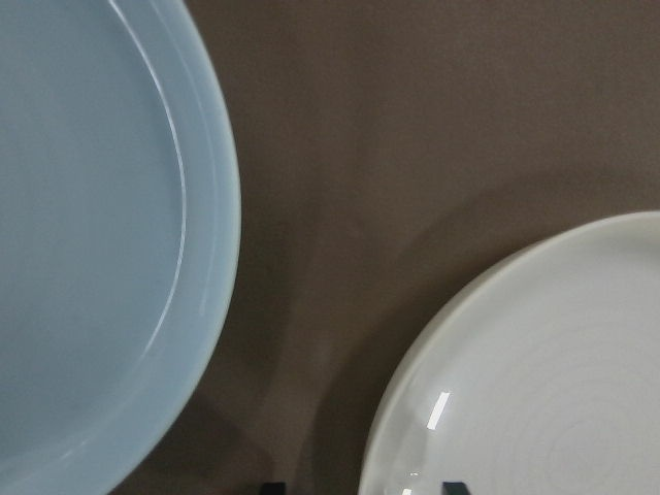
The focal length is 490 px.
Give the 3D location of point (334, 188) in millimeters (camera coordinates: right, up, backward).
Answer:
(1, 20, -142)

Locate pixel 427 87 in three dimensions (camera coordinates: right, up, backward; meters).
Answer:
(0.029, 0.050, -0.143)

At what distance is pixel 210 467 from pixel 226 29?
0.414 feet

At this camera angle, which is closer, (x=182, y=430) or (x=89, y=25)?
(x=89, y=25)

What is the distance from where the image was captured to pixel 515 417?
0.17 m

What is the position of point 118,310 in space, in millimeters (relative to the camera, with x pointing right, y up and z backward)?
(-56, -14, -128)

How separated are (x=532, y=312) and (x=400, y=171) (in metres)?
0.06

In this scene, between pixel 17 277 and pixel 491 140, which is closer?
pixel 17 277

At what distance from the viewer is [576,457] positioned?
0.571ft

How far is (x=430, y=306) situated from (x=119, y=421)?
95mm

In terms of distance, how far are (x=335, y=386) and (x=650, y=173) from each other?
0.13 m

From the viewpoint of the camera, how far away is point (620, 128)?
160mm

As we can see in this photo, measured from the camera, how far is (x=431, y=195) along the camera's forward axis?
0.15 meters

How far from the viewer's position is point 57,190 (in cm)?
12.2

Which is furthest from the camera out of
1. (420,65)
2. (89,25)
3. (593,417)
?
(593,417)

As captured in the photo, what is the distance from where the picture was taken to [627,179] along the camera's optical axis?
0.16 m

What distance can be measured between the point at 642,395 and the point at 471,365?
7.2cm

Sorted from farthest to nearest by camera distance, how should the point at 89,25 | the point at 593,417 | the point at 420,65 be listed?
the point at 593,417
the point at 420,65
the point at 89,25

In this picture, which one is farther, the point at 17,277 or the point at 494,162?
the point at 494,162

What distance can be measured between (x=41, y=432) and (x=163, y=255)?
57 mm

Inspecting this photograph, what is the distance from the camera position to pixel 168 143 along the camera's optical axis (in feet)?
0.40

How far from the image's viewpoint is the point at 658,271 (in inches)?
6.55

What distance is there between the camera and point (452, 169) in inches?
5.88
